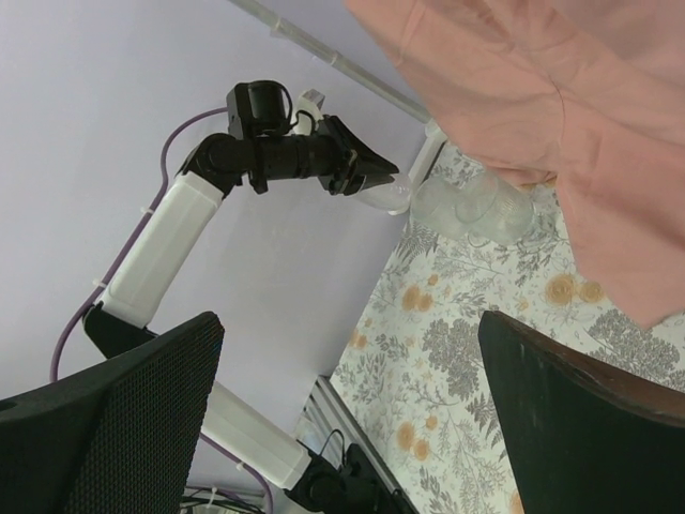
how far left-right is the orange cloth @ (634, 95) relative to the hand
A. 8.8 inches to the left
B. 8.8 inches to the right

B

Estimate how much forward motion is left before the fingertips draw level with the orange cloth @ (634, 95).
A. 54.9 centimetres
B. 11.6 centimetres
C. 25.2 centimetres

C

